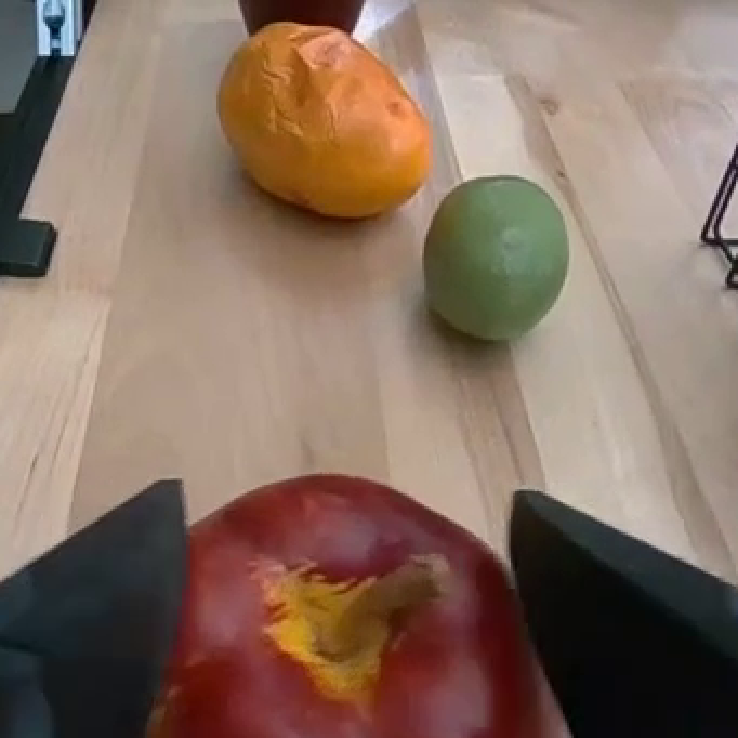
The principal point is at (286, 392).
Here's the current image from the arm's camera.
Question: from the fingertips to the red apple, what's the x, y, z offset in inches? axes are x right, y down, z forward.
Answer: (-0.1, 0.7, -0.7)

